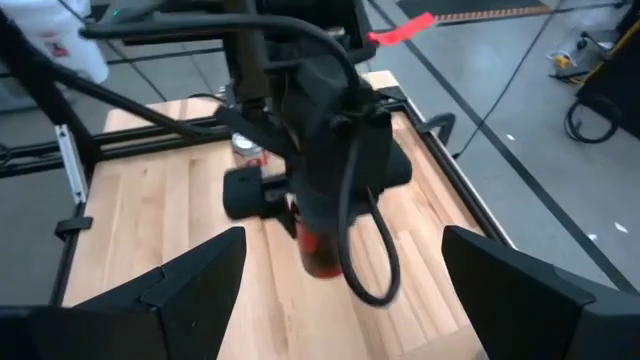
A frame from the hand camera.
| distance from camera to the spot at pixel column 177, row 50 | 264 centimeters |
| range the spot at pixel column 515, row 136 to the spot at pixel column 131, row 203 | 221 centimeters |
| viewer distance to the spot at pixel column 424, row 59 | 266 centimeters |
